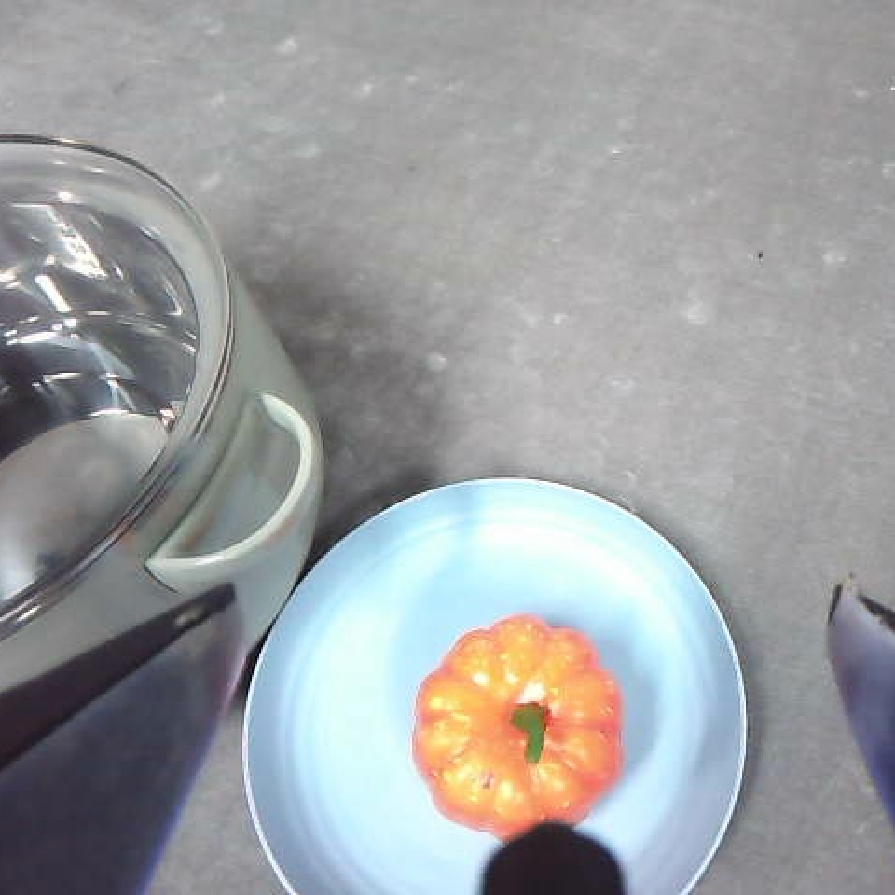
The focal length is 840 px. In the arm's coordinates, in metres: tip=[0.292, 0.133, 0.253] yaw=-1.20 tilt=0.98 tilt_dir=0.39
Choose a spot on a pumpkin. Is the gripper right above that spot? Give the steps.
Pumpkin: pixel (515, 726)
Where the gripper would land: (542, 858)
Gap right in the image: about -0.009 m
Gap up in the image: about 0.034 m
Image right, in the arm's axes = (cos(yaw), sin(yaw)) = (cos(-1.20), sin(-1.20)) = (0.362, -0.932)
Image up, in the arm's axes = (-sin(yaw), cos(yaw)) = (0.932, 0.362)
Move = gap right * image right + gap up * image up = -0.009 * (0.362, -0.932) + 0.034 * (0.932, 0.362) = (0.028, 0.021) m
New position = tip + move = (0.292, 0.133) + (0.028, 0.021) = (0.320, 0.154) m
Length of the move = sqrt(0.028^2 + 0.021^2) = 0.035 m
Lined up (within 0.02 m)? 0.035 >= 0.02, so no
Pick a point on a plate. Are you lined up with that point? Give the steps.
Plate: pixel (394, 614)
Where the gripper would land: (542, 858)
Gap right in the image: about -0.068 m
Gap up in the image: about 0.098 m
Image right, in the arm's axes = (cos(yaw), sin(yaw)) = (cos(-1.20), sin(-1.20)) = (0.362, -0.932)
Image up, in the arm's axes = (-sin(yaw), cos(yaw)) = (0.932, 0.362)
Move = gap right * image right + gap up * image up = -0.068 * (0.362, -0.932) + 0.098 * (0.932, 0.362) = (0.067, 0.099) m
New position = tip + move = (0.292, 0.133) + (0.067, 0.099) = (0.359, 0.232) m
Length of the move = sqrt(0.067^2 + 0.099^2) = 0.120 m
Lined up (within 0.02 m)? 0.120 >= 0.02, so no
